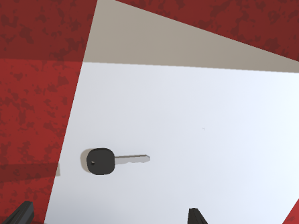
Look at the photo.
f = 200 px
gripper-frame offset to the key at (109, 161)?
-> 6 mm left; 1 mm up; 53 mm forward.
